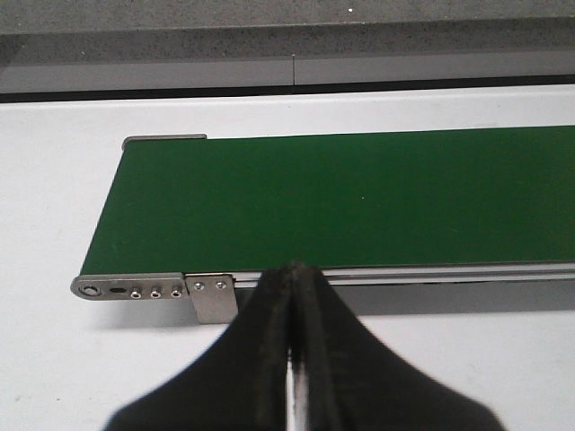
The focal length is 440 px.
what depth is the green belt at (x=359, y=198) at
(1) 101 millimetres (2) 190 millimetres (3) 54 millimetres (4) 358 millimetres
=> (4)
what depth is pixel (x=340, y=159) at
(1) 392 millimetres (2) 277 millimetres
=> (1)
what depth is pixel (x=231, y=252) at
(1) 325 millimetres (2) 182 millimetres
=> (1)
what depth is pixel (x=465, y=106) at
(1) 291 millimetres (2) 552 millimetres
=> (2)
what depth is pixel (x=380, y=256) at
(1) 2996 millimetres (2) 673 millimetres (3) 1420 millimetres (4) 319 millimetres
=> (4)
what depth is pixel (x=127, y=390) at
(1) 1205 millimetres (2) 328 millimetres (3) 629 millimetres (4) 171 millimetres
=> (2)
